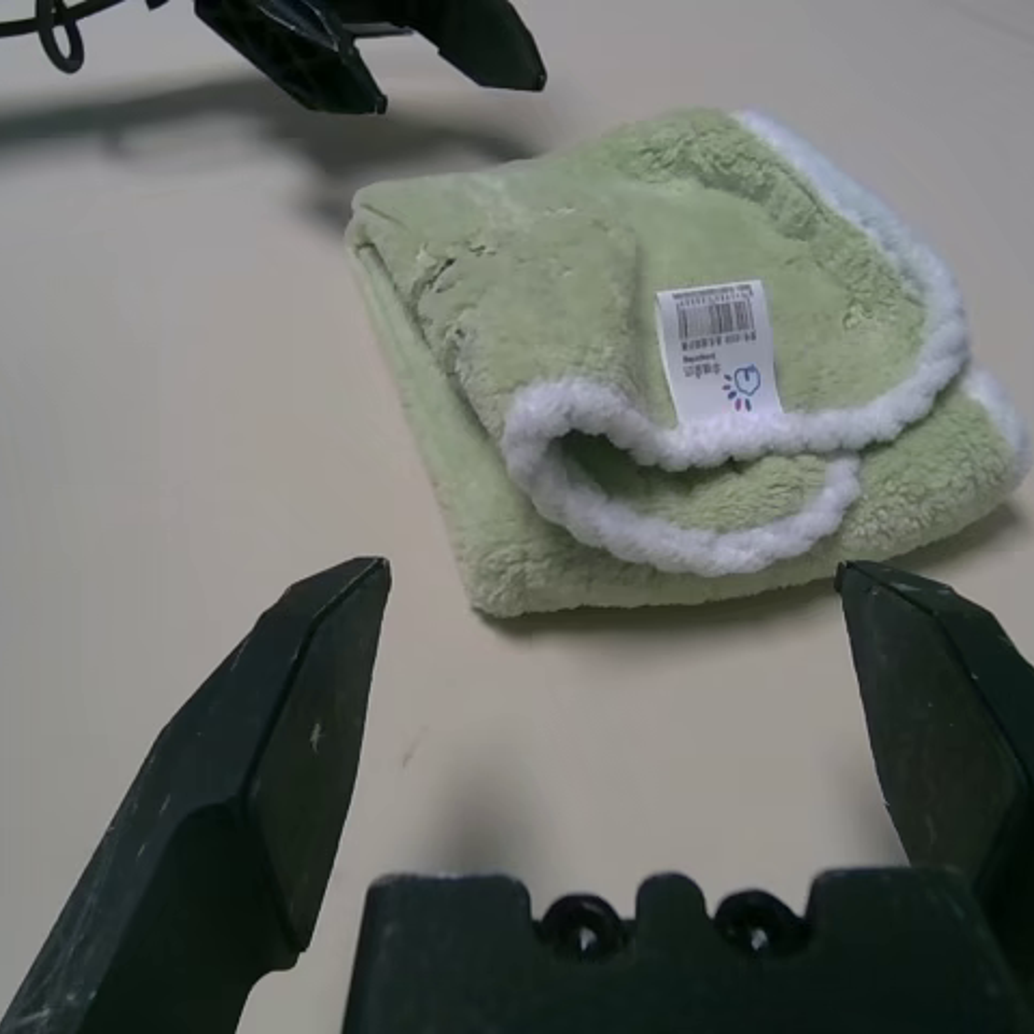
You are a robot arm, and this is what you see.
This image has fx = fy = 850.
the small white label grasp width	24 mm
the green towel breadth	132 mm
